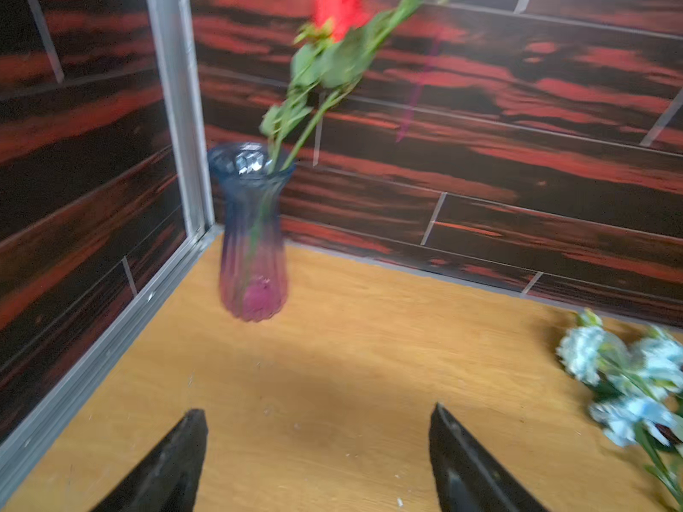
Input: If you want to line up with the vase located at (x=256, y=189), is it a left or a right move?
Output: left
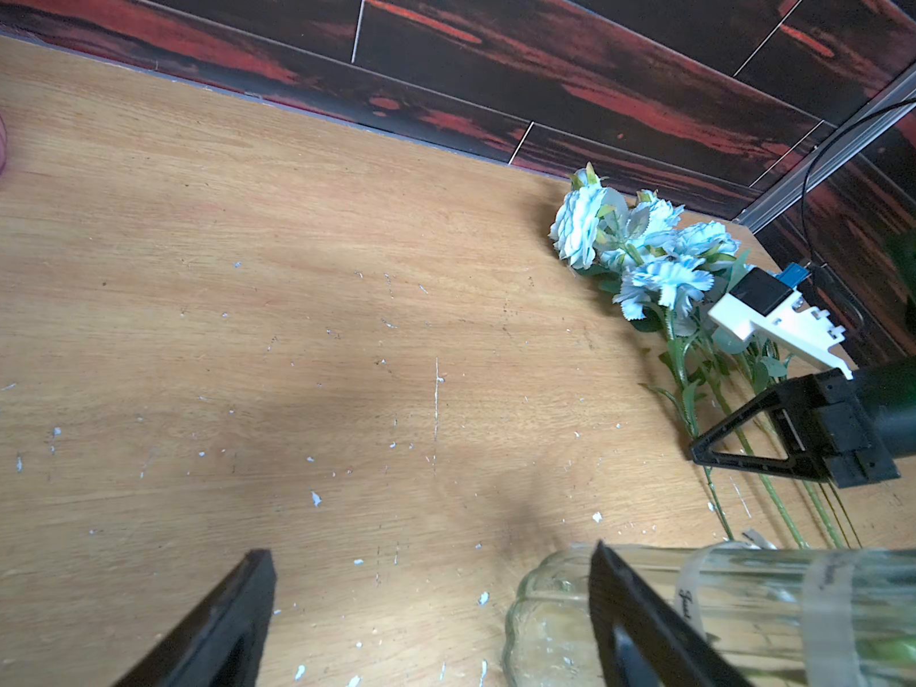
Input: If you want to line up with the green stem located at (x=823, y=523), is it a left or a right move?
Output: right
